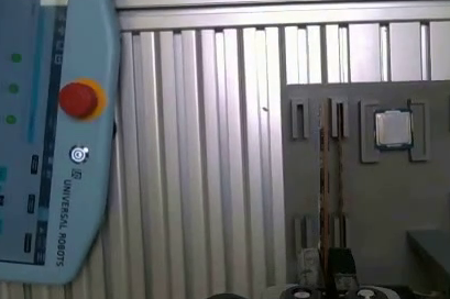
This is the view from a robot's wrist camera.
The CPU chip stays where it is. Does the grey holder @ (374, 212) need to move up or down in the image to get there?
up
Should the teach pendant be slid right or left to be centred horizontally, assuming the camera doesn't move?
right
In the wrist camera image, does the teach pendant need to be moved right or left to be at the grey holder @ (374, 212)?
right
To get the teach pendant to the grey holder @ (374, 212), which way does it have to go in the frame: down or up?
down
